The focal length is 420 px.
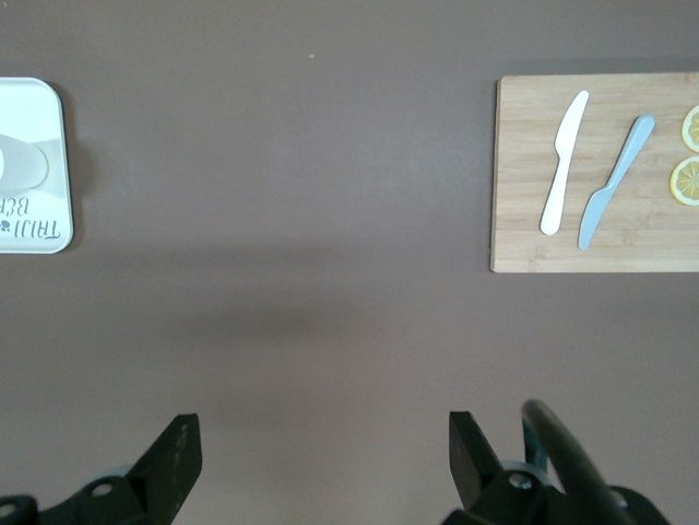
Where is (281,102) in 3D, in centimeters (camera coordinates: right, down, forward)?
(-8.8, -20.2, 52.6)

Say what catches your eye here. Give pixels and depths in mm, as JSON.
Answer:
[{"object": "wooden cutting board", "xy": [595, 175], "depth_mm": 516}]

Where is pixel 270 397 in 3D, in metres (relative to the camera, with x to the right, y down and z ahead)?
(-0.114, 0.185, 0.588)

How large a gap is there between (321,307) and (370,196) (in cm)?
16.0

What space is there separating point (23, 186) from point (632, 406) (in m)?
0.866

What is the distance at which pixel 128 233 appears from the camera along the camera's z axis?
0.558m

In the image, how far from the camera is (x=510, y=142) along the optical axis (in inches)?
20.27

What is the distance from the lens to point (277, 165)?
53.8 centimetres

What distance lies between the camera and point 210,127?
53.3 cm

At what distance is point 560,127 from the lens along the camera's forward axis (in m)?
0.509

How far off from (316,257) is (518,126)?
0.298 m

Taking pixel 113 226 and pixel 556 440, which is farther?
pixel 113 226

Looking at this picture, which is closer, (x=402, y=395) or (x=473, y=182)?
(x=473, y=182)

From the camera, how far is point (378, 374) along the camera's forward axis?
57.7 cm

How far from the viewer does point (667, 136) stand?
0.506 m

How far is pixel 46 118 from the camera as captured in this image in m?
0.533

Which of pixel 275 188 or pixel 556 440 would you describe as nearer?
pixel 556 440

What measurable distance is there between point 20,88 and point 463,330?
25.48 inches
